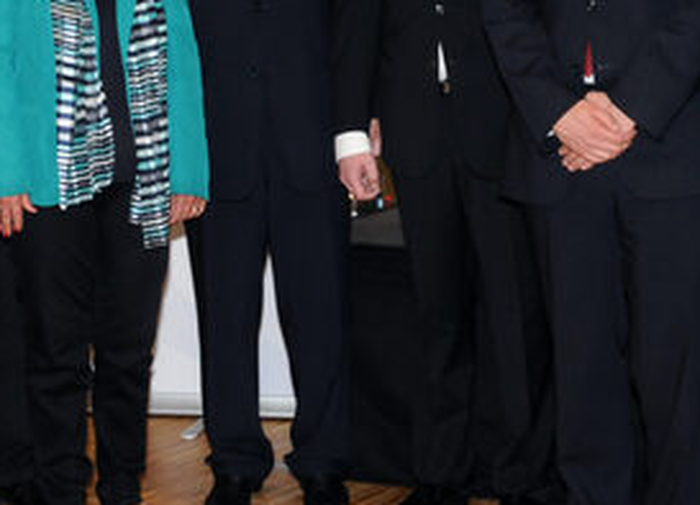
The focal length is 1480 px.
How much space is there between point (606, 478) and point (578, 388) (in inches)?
8.2

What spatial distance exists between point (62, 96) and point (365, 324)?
1213mm

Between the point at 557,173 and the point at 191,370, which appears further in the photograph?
the point at 191,370

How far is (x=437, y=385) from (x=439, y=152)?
60 cm

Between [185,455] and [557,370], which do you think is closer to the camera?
[557,370]

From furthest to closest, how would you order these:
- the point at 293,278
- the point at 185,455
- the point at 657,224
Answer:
the point at 185,455 → the point at 293,278 → the point at 657,224

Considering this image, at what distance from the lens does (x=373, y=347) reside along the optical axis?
4.07m

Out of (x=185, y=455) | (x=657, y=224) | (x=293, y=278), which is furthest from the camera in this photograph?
(x=185, y=455)

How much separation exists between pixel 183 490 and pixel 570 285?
1428 mm

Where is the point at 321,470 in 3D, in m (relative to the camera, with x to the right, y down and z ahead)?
(-0.07, 0.56, 3.85)

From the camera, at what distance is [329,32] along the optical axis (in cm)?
367

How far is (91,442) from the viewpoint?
4644 millimetres

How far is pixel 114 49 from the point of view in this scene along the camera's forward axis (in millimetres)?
3292

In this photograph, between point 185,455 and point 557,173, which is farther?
point 185,455

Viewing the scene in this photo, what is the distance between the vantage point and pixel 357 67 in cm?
359

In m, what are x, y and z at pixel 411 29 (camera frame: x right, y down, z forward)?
(0.15, -0.53, 3.47)

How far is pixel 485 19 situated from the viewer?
10.5 feet

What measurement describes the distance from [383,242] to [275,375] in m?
0.88

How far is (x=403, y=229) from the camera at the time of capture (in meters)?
3.61

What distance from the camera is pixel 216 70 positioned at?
3.64m

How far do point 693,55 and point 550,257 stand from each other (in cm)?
54

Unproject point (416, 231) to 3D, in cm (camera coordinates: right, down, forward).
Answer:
(16, -5, 359)

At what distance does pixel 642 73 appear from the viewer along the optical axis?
298 centimetres
